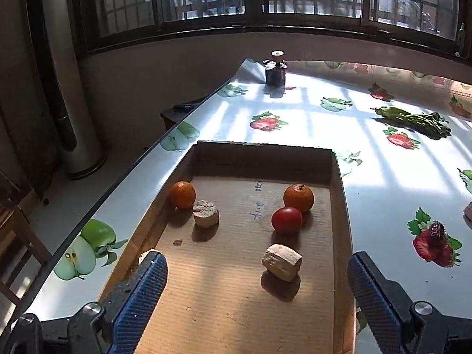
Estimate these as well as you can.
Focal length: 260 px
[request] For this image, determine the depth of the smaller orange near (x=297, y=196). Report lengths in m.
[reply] Approximately 0.29m
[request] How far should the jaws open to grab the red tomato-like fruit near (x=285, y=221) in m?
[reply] Approximately 0.03m
